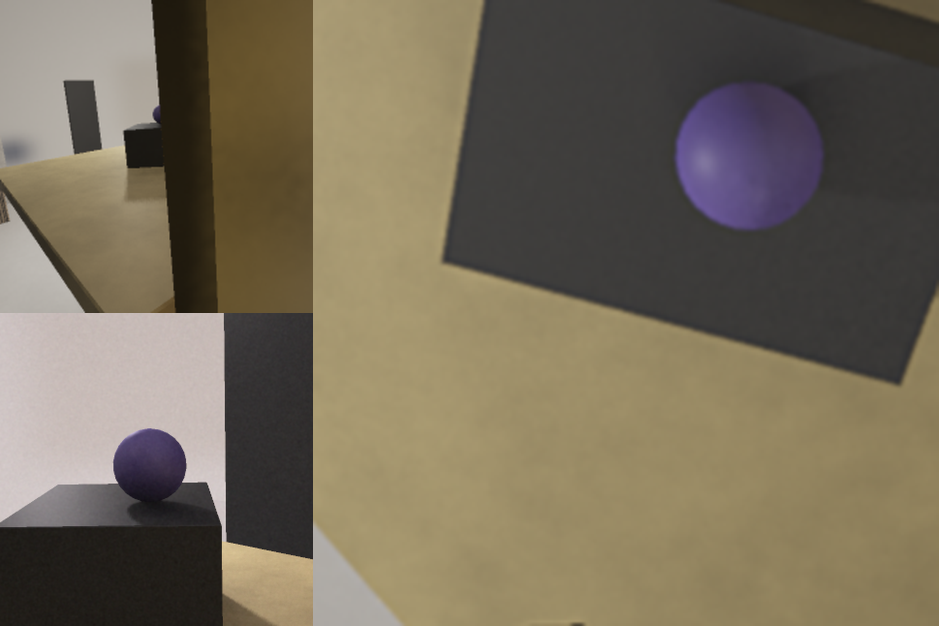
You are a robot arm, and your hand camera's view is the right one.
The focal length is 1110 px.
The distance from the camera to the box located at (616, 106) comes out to 44.8 cm.
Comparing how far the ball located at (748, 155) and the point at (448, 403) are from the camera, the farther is the point at (448, 403).
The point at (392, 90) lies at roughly 56.7 cm from the camera.
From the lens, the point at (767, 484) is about 63.2 cm away.
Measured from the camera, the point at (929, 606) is 65.1 cm away.
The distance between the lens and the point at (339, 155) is 58.7 cm.
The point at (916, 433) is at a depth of 60.1 cm.
